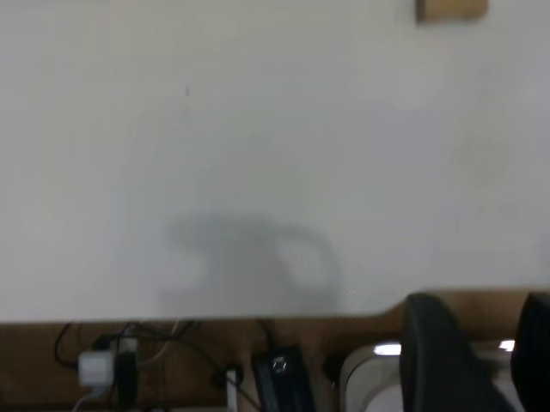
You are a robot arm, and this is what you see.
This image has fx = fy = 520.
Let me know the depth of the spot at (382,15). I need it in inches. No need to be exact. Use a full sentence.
The spot at (382,15) appears at a camera distance of 21 inches.
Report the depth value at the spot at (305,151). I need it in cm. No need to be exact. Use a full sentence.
Looking through the camera, the spot at (305,151) is about 52 centimeters away.
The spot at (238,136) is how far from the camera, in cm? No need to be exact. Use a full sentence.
From where the picture was taken, the spot at (238,136) is about 52 centimeters away.
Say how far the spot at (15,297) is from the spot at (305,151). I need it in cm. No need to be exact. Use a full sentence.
The distance of the spot at (15,297) from the spot at (305,151) is about 32 centimeters.
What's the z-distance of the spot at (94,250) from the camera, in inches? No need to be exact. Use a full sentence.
The spot at (94,250) lies at roughly 20 inches from the camera.
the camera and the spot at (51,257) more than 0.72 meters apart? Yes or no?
No
